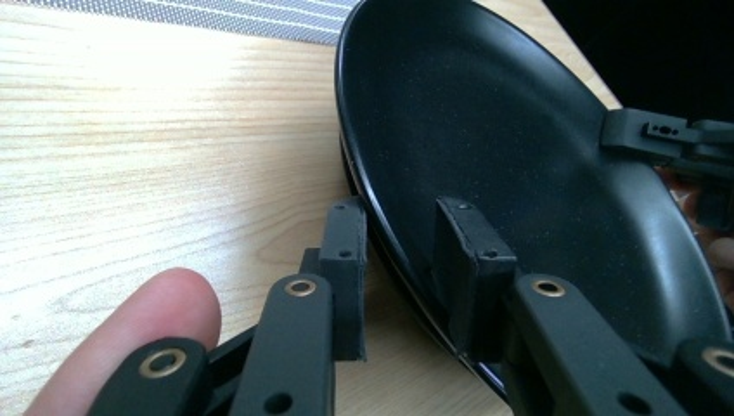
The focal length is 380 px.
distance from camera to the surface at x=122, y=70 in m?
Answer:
0.149 meters.
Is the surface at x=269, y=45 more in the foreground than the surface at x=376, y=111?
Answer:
No.
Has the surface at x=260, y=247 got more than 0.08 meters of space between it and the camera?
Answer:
Yes.
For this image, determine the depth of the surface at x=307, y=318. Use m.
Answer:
0.063 meters.
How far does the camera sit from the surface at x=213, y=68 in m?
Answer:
0.172 meters.
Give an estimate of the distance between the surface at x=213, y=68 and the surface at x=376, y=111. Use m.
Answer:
0.080 meters.
